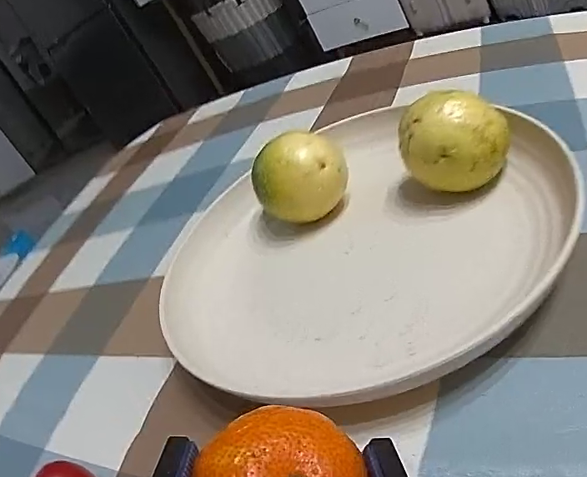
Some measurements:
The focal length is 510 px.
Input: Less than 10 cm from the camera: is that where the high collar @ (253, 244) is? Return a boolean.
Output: I can't tell, because I don't see any high collar.
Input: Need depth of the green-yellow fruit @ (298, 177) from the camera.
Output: The distance between the lens and the green-yellow fruit @ (298, 177) is 22.4 cm.
